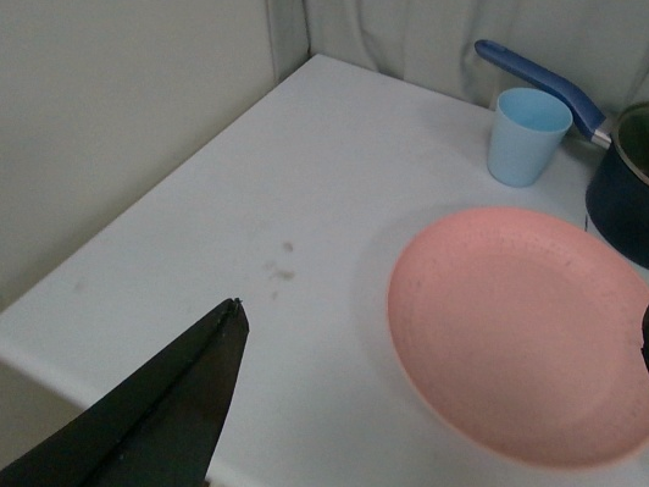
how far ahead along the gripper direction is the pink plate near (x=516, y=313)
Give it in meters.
~0.230 m.
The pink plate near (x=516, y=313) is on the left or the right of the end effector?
Right.
